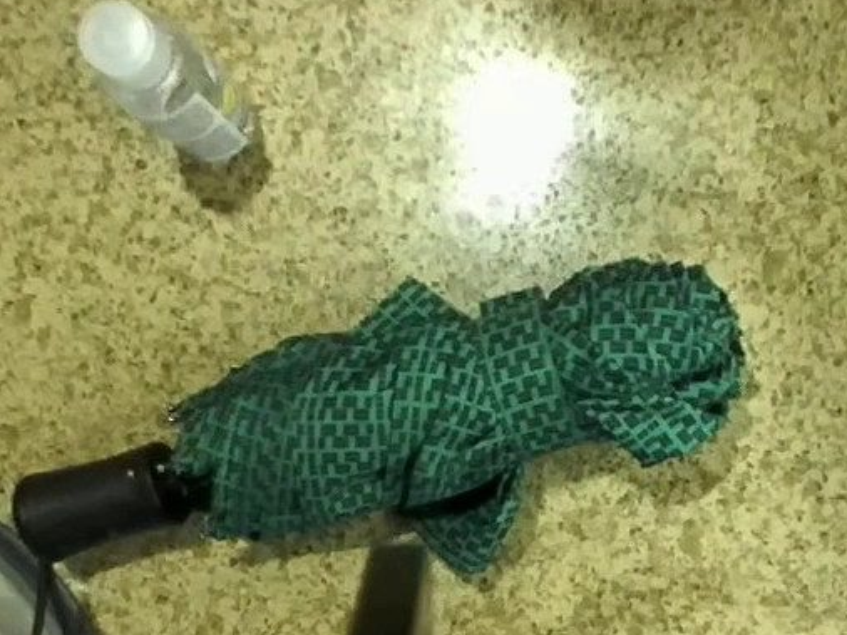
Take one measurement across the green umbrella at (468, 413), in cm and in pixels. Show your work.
True span ≈ 20.3 cm
Endpoints: (219, 537), (719, 290)
Span in the image = √((719 − 219)² + (537 − 290)²) = 558 px
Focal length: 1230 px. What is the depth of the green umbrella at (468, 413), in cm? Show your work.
Distance = focal length × true span ÷ span in the image = 1230 × 20.3 ÷ 558 = 44.7 cm
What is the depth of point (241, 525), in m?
0.45
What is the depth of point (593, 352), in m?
0.41
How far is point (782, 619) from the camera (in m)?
0.47
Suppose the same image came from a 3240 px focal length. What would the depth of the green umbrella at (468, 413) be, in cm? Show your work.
Distance = focal length × true span ÷ span in the image = 3240 × 20.3 ÷ 558 = 117.9 cm
